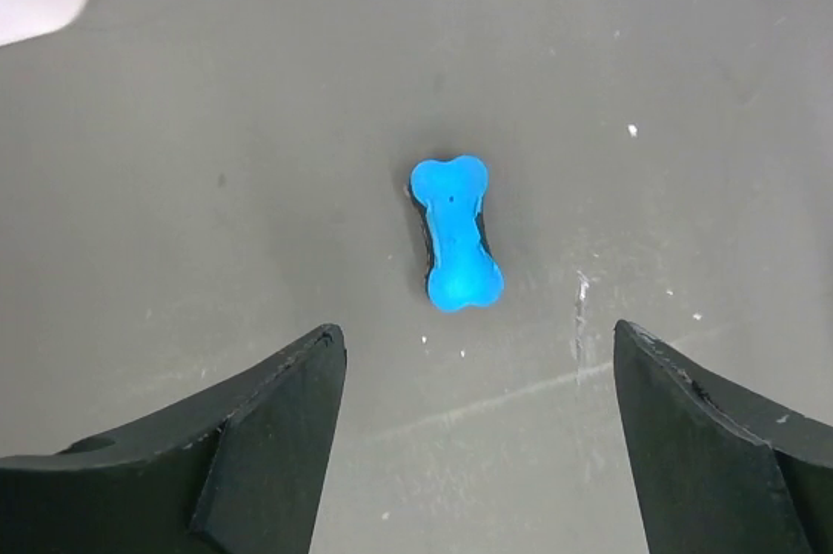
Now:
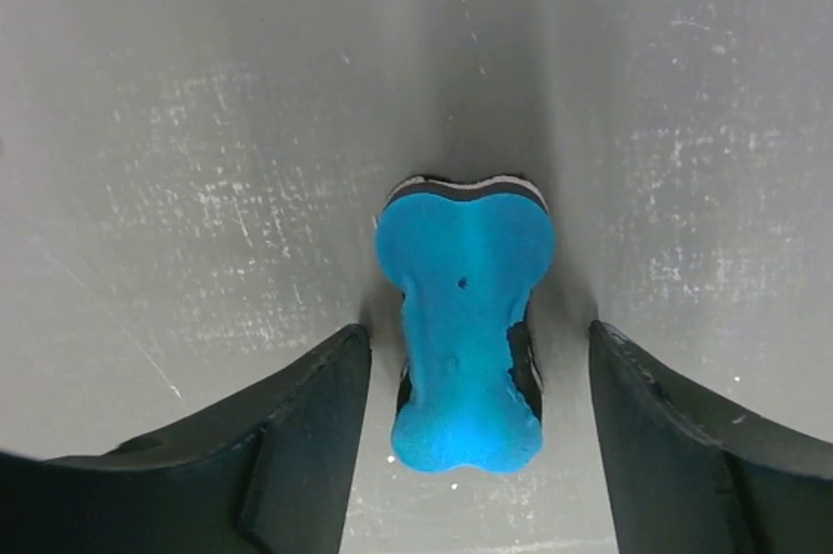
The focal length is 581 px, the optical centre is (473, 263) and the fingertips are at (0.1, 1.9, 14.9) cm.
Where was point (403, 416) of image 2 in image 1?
[432, 275]
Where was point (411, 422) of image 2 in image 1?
[436, 278]
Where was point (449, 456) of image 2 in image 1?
[459, 297]
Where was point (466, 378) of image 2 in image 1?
[460, 249]
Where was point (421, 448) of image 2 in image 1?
[444, 293]
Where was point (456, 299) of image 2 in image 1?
[449, 207]
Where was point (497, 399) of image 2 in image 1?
[476, 258]
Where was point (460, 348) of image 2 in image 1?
[455, 233]
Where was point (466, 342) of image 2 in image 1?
[457, 230]
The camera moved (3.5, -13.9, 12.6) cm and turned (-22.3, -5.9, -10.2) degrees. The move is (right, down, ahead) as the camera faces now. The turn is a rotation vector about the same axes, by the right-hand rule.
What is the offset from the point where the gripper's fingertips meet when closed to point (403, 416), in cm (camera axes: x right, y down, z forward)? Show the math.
In image 1: (432, 275)
Lens distortion: small
With the camera's turn undone = (432, 275) rotated by (22.3, 5.9, 10.2) degrees = (511, 37)
Shift in y = 37 - 416 = -379 px
Pixels from centre = 37 - 263 = -226 px
Depth = (focal length * move down - pixels from centre * move ahead) / shift = (581 * (-13.9) - (-226) * 12.6) / (-379) = (-8075.9 - (-2847.6)) / (-379) = -5228.3 / (-379) = 13.8 cm
Right of the camera = (x - centre x) * depth / focal length = (403 - 473) * 13.8 / 581 = -1.7 cm
Down from the camera = (y - centre y) * depth / focal length = (416 - 263) * 13.8 / 581 = 3.6 cm
From the fingertips = (right, down, depth) - fingertips = (-1.7, 3.6, 13.8) - (0.1, 1.9, 14.9) = (-1.8, 1.7, -1.1) cm
If I closed now, would that point be between the fingertips? yes
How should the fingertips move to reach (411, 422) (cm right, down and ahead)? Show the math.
In image 1: (436, 278)
Lens distortion: small
With the camera's turn undone = (436, 278) rotated by (22.3, 5.9, 10.2) degrees = (515, 41)
Shift in y = 41 - 422 = -381 px
Pixels from centre = 41 - 263 = -222 px
Depth = (focal length * move down - pixels from centre * move ahead) / shift = (581 * (-13.9) - (-222) * 12.6) / (-381) = (-8075.9 - (-2797.2)) / (-381) = -5278.7 / (-381) = 13.9 cm
Right of the camera = (x - centre x) * depth / focal length = (411 - 473) * 13.9 / 581 = -1.5 cm
Down from the camera = (y - centre y) * depth / focal length = (422 - 263) * 13.9 / 581 = 3.8 cm
From the fingertips = (right, down, depth) - fingertips = (-1.5, 3.8, 13.9) - (0.1, 1.9, 14.9) = (-1.6, 1.9, -1.0) cm
If I closed now, would that point be between the fingertips? yes
